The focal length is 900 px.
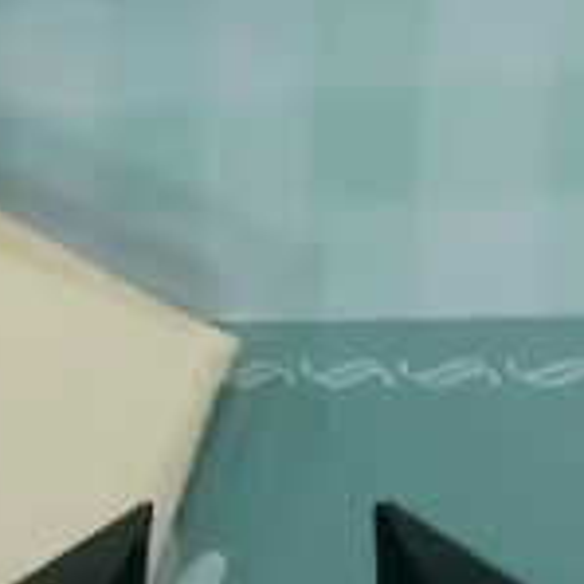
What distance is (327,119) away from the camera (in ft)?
1.050

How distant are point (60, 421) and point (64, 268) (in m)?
0.059

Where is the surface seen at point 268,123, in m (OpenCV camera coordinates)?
(-0.009, -0.060, 0.326)

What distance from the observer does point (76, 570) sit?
149mm

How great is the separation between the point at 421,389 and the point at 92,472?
130 millimetres

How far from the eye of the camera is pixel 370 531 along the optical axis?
313 millimetres

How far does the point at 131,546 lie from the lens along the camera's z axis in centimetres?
16.6

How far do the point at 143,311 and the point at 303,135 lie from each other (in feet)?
0.284

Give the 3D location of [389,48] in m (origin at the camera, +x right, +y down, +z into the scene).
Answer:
(0.033, -0.082, 0.313)

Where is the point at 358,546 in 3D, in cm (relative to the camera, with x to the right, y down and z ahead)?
(2.4, 9.0, 31.4)

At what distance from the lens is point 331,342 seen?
0.320 m

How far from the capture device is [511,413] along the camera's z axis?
11.73 inches

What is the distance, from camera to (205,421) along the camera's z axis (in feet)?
1.091

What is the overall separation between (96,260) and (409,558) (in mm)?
217

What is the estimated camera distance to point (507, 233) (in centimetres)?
30.1

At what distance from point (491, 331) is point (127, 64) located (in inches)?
6.55

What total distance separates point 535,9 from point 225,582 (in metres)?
0.226

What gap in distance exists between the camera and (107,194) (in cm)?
34.6
